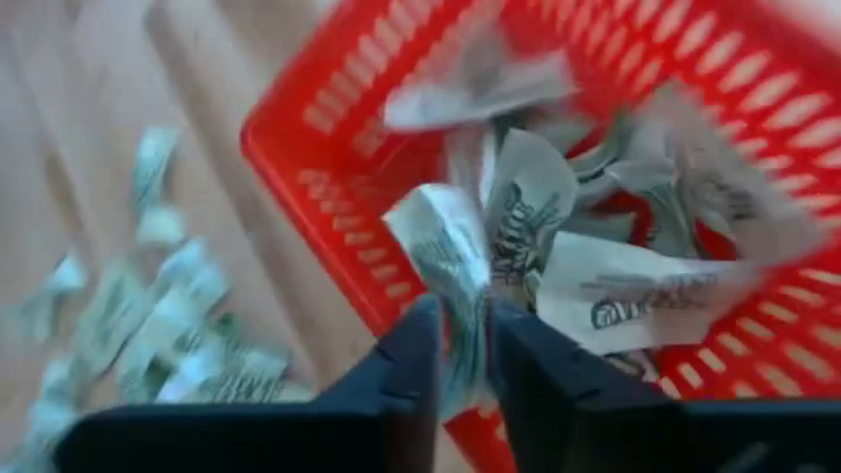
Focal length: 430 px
Q: Should the jaws be shifted right to match up with the basket located at column 618, row 224?
A: yes
Q: What is the projected distance from the fingertips to the basket located at column 618, row 224 along the approach direction? I need it in meters.
A: 0.042 metres
